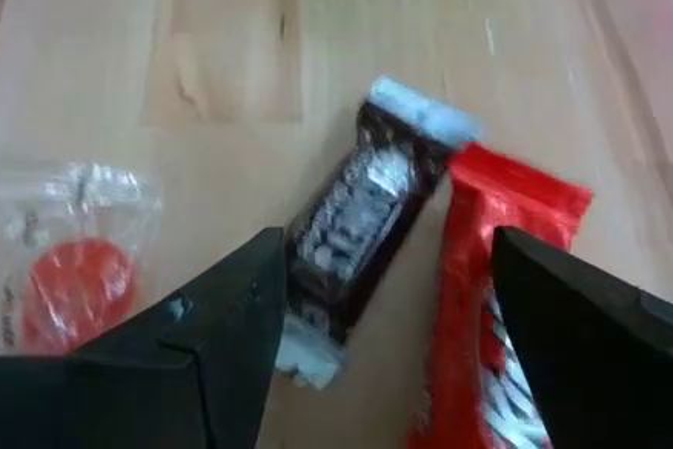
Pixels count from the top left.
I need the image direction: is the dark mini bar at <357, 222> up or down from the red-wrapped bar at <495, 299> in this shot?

Up

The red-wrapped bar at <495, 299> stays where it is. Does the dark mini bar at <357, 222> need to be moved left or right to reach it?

Right

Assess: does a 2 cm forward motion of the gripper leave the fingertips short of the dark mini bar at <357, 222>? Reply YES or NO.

NO

